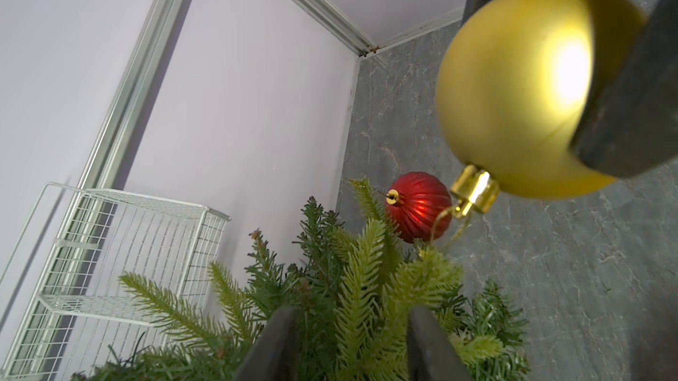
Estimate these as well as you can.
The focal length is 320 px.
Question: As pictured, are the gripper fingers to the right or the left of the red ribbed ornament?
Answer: left

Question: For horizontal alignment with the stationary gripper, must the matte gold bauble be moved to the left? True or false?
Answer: true

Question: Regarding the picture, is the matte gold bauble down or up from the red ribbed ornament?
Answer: up

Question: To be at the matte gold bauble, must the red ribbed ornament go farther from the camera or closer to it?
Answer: closer

